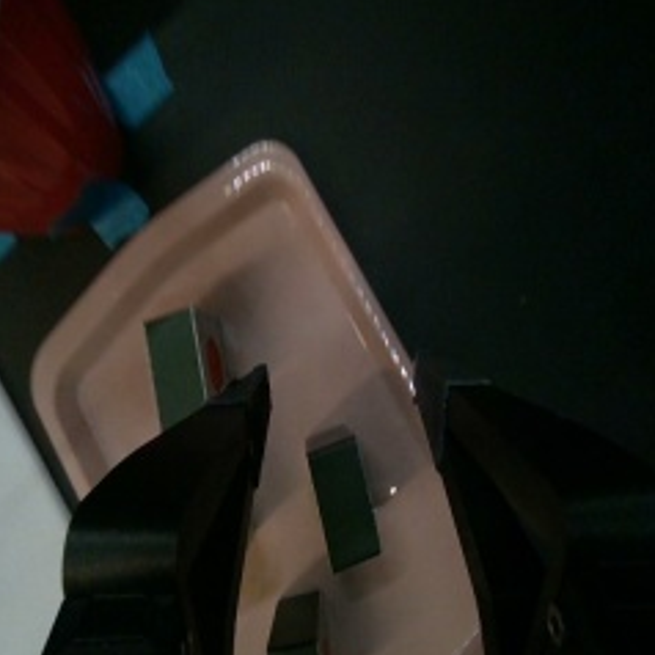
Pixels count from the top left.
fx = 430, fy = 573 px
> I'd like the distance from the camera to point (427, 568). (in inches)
7.8 inches
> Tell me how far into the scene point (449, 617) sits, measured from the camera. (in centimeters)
19.7 centimeters
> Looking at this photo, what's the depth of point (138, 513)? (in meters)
0.072 meters
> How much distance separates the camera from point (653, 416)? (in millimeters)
203 millimeters
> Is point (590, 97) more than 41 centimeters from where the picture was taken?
no
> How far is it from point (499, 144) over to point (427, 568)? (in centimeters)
15.5 centimeters
